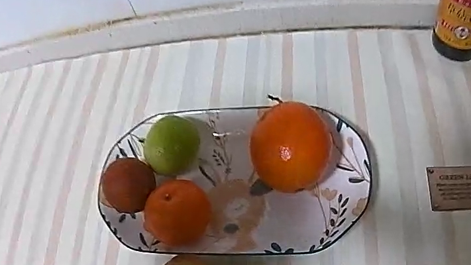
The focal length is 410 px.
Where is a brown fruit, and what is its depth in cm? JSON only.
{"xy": [128, 184], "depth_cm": 36.7}
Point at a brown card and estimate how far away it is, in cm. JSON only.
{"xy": [462, 187], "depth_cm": 38.5}
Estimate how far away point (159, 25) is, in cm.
49.4
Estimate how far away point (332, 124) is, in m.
0.41
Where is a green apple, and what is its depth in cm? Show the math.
Position in the image: (173, 142)
Opposite edges: (141, 140), (199, 150)
Apparent size = sqrt((199 - 141)^2 + (150 - 140)^2) = 59 px
True size ≈ 5.8 cm
Depth = focal length * true size / apparent size = 410 * 5.8 / 59 = 40.3 cm
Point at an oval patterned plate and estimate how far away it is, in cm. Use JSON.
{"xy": [346, 213], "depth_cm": 37.0}
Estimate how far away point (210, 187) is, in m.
0.41
